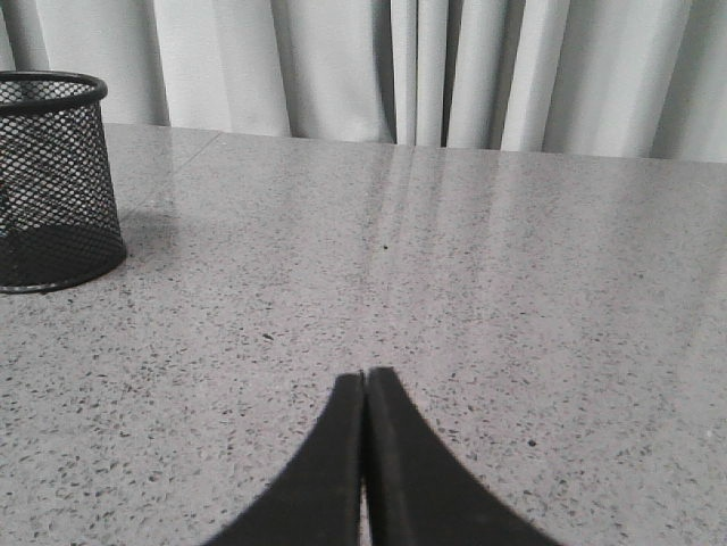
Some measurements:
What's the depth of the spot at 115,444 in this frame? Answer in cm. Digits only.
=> 20.4
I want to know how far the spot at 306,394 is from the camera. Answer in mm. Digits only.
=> 233
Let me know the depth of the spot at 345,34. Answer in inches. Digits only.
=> 23.3
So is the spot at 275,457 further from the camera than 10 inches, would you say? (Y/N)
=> N
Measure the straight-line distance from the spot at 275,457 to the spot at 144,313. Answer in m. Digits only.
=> 0.120
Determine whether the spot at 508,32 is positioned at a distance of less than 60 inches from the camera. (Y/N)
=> Y
